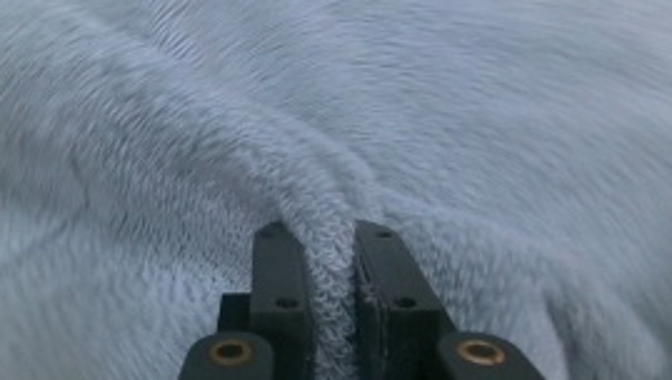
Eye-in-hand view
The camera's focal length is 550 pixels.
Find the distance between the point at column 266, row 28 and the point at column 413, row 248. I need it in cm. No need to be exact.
Around 10 cm, point to point.
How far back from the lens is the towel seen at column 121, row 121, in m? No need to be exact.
Around 0.13 m.
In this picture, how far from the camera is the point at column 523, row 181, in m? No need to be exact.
The point at column 523, row 181 sits about 0.13 m away.
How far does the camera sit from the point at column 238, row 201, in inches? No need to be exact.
The point at column 238, row 201 sits about 5 in away.
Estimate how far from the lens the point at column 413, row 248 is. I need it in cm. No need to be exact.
11 cm or so.
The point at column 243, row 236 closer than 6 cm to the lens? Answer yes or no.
No
